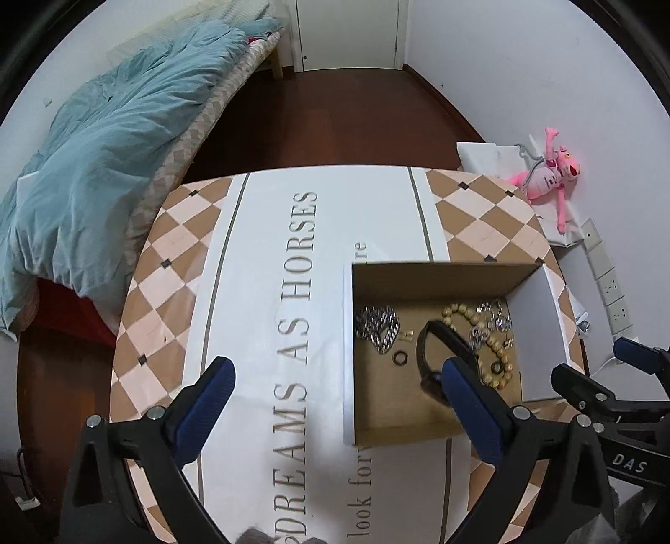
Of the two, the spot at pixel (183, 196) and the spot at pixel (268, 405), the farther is the spot at pixel (183, 196).
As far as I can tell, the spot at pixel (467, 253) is 26.0 cm from the camera.
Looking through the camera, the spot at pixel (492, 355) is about 20.8 cm away.
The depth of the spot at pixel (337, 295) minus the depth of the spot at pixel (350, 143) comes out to -81.6 cm.
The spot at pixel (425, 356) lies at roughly 21.3 cm from the camera.
